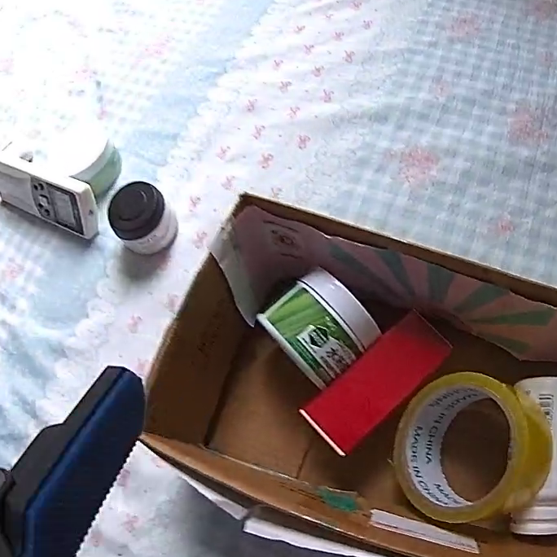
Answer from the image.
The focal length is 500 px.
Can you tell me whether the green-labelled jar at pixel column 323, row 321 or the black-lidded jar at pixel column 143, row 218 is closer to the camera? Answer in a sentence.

Between the green-labelled jar at pixel column 323, row 321 and the black-lidded jar at pixel column 143, row 218, the one that comes first in depth is the green-labelled jar.

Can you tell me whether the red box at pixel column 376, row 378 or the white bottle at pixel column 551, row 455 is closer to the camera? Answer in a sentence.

Between the red box at pixel column 376, row 378 and the white bottle at pixel column 551, row 455, the one that comes first in depth is the white bottle.

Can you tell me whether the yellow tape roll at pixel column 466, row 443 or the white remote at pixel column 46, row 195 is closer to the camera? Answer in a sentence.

Between the yellow tape roll at pixel column 466, row 443 and the white remote at pixel column 46, row 195, the one that comes first in depth is the yellow tape roll.

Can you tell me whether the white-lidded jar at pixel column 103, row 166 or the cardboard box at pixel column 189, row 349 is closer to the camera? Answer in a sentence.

Between the white-lidded jar at pixel column 103, row 166 and the cardboard box at pixel column 189, row 349, the one that comes first in depth is the cardboard box.

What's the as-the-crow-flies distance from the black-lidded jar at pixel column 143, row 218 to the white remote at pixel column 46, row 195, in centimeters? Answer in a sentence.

In the real scene, the black-lidded jar at pixel column 143, row 218 and the white remote at pixel column 46, row 195 are separated by 13.0 cm, point to point.

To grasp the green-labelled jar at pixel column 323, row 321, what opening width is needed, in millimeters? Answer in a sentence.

The breadth of the green-labelled jar at pixel column 323, row 321 is about 64 mm.

